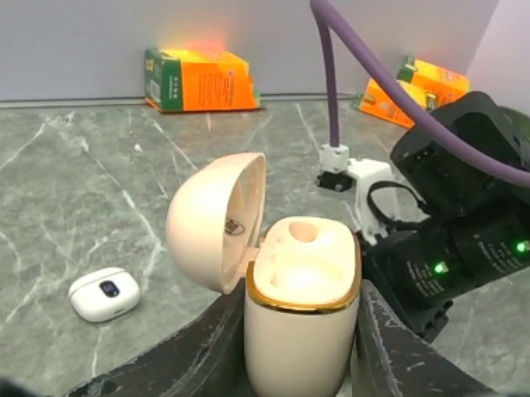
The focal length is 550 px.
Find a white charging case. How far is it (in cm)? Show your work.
Pixel: (105, 293)
Opposite edges: (74, 309), (133, 280)
Apparent size = √((133 − 74)² + (309 − 280)²) = 66 px
True size ≈ 5.1 cm
Depth = focal length × true size ÷ apparent size = 550 × 5.1 ÷ 66 = 42.5 cm
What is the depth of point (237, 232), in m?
0.131
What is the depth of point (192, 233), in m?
0.102
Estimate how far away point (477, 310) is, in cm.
60.2
